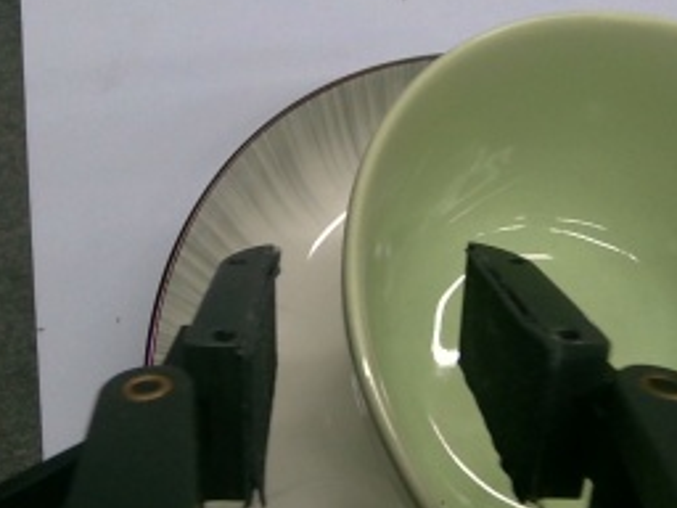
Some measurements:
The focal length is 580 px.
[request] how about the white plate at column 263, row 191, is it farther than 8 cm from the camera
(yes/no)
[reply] Yes
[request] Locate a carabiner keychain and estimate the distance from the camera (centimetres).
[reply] Can't see any carabiner keychain
